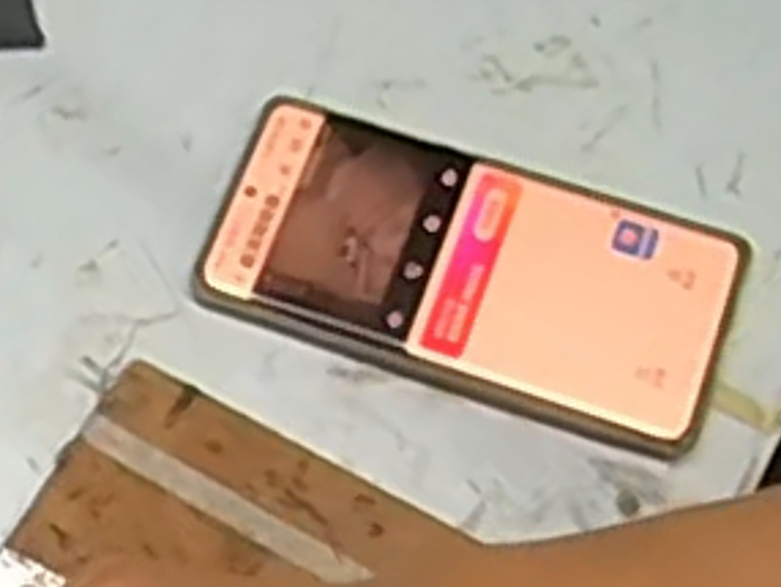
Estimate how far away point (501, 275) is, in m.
0.474
